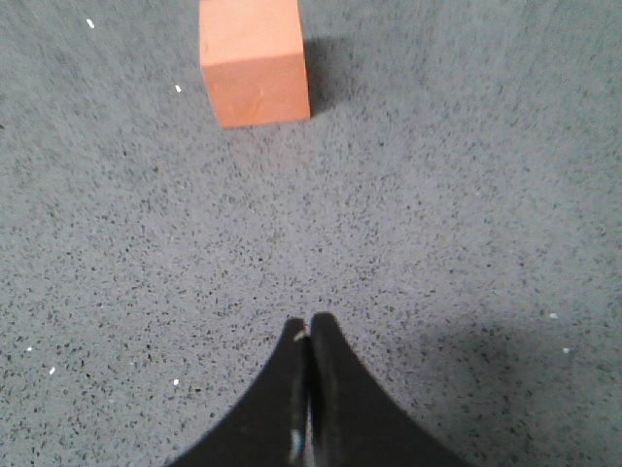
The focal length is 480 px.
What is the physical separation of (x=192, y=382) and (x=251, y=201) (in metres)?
0.11

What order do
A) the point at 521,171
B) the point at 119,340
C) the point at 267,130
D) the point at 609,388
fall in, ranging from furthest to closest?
the point at 267,130 → the point at 521,171 → the point at 119,340 → the point at 609,388

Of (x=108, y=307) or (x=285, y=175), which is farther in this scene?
(x=285, y=175)

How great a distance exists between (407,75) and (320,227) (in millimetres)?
133

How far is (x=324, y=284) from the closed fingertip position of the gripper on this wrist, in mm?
154

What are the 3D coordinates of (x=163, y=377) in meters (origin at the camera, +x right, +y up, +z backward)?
(-0.076, -0.081, -0.253)

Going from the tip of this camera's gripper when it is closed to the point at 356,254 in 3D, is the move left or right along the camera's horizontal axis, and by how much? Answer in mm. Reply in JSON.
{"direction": "right", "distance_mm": 25}

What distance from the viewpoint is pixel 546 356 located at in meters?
0.24

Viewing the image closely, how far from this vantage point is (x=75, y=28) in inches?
15.17

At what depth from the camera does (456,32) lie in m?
0.35

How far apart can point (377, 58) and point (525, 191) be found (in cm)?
14.0

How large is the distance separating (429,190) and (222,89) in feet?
0.46

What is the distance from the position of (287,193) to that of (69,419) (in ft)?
0.56

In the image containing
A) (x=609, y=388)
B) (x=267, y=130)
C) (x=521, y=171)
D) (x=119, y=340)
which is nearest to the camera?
(x=609, y=388)

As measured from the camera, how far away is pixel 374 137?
0.31 meters

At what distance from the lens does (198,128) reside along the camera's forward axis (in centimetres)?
32.9

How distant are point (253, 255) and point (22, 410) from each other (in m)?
0.14

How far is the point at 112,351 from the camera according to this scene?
26.1 centimetres

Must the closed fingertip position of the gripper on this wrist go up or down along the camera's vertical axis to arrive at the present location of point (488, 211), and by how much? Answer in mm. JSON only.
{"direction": "up", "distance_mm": 38}

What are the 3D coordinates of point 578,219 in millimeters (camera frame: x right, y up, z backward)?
(156, 2, -277)

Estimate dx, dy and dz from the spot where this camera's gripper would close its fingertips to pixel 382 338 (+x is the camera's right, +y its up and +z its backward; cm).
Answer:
(3.7, -2.9, -13.7)

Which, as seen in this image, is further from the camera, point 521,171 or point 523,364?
point 521,171

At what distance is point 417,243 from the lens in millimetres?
277

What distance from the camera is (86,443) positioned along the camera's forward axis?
241 millimetres

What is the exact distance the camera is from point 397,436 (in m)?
0.07

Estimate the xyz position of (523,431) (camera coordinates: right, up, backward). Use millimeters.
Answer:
(102, -99, -229)

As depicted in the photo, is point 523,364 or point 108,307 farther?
point 108,307
